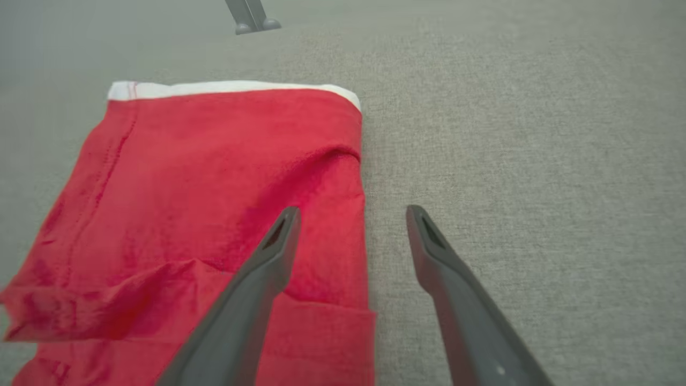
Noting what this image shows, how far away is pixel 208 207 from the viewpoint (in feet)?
0.431

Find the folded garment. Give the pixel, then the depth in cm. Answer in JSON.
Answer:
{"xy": [214, 203], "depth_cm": 13.2}

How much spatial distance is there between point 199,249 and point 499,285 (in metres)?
0.143

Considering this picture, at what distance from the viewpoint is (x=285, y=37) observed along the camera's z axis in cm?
27.2

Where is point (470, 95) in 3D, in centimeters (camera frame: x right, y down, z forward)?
(8.8, -6.6, 18.2)

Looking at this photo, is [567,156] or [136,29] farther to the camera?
[136,29]

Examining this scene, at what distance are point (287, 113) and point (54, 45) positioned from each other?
919 mm

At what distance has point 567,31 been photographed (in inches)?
8.15

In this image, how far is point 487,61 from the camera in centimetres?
19.9

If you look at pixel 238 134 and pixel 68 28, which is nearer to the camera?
pixel 238 134

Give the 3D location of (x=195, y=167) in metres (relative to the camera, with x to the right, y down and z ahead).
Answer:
(-0.075, -0.012, 0.135)

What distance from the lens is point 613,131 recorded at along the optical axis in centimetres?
15.3

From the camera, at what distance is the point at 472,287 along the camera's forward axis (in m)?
0.070

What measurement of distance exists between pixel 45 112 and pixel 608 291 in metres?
0.488

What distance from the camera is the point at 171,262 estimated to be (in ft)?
0.410

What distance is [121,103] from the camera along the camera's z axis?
0.495 feet

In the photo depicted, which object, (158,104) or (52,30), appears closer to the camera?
(158,104)

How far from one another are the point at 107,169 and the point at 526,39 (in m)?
0.304
